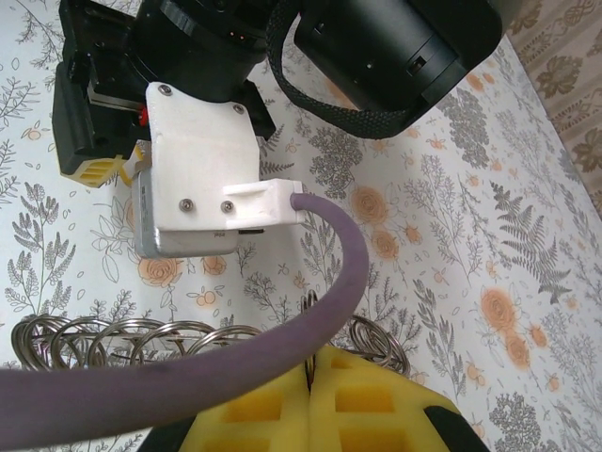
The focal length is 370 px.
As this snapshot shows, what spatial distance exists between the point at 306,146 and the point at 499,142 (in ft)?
0.98

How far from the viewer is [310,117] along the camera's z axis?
0.37 meters

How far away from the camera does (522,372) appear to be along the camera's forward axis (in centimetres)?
35.5

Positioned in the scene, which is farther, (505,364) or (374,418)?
(505,364)

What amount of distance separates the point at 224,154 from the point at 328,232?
0.573 feet

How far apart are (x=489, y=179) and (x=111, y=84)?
430 millimetres

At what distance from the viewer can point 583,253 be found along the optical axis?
0.47 meters

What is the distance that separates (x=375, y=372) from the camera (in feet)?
0.25

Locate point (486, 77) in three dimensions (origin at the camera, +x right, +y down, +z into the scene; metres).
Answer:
(0.274, -0.222, 0.545)

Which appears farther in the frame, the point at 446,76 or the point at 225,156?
the point at 225,156

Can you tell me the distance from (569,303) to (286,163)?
367 millimetres

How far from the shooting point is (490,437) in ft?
1.03

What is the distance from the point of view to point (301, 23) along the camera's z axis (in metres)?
0.14

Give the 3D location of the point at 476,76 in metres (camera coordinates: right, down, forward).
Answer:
(0.253, -0.218, 0.533)

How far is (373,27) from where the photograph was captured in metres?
0.13

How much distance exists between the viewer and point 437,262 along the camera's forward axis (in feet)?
1.20

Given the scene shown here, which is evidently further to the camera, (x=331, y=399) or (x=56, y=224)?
(x=56, y=224)
